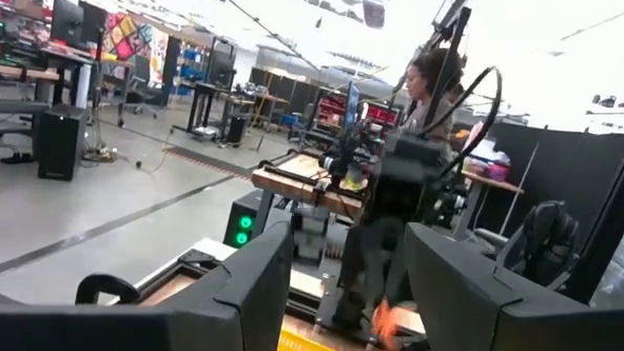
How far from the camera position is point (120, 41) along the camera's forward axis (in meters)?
5.34

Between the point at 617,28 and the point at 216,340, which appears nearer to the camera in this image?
the point at 216,340

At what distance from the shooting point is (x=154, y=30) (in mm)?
5694

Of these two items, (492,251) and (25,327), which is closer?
(25,327)

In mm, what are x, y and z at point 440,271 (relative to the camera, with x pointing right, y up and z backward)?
(31, -23, -80)

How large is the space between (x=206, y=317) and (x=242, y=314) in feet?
0.05

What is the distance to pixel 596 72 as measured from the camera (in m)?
3.87

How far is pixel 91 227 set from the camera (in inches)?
97.28

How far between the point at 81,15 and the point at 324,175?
3.61 m

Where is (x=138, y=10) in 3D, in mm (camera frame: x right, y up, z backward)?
(-2820, 2697, -5637)

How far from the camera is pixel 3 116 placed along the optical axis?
3425mm

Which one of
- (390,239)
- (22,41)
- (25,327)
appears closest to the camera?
(25,327)

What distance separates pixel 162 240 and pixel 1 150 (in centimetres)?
208.6

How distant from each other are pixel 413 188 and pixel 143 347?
0.988 feet

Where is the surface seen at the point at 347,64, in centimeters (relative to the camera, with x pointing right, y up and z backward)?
(58.1, 180.8, -558.7)

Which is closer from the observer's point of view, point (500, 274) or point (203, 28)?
point (500, 274)

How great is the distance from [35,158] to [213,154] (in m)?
2.38

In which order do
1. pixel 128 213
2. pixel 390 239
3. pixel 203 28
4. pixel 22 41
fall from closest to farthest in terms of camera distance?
pixel 390 239 → pixel 128 213 → pixel 22 41 → pixel 203 28

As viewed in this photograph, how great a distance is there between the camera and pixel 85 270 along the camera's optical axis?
200.2 centimetres

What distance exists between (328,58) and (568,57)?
3299 millimetres

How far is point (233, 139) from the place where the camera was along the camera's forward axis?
6.10 meters

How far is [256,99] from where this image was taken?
5980 mm

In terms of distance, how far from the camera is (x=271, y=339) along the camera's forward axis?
3.07 inches
